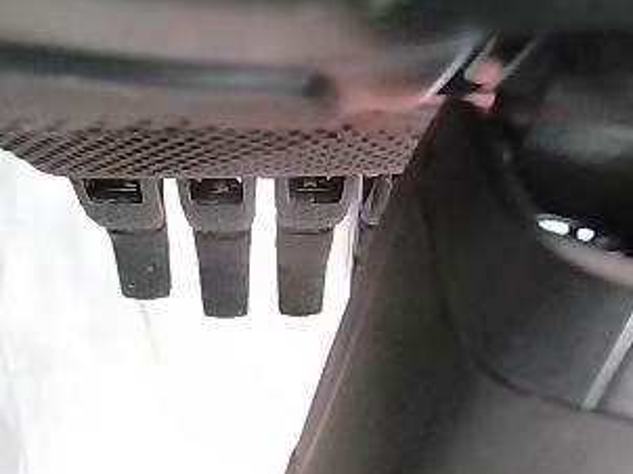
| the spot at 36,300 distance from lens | 40.9 cm. |
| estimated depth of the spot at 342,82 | 5.8 cm. |
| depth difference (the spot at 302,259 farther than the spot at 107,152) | 7.6 cm. |
